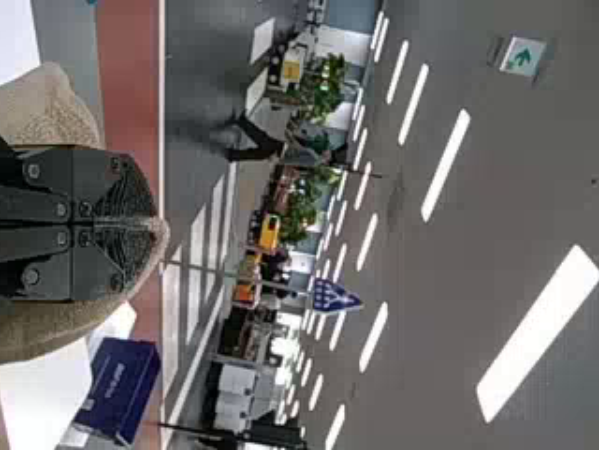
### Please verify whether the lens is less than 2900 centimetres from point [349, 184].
yes

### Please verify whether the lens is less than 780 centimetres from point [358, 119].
no

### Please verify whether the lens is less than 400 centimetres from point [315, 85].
no

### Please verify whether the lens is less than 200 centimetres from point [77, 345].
yes

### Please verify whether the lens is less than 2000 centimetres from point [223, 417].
yes

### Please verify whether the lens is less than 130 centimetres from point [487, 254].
no

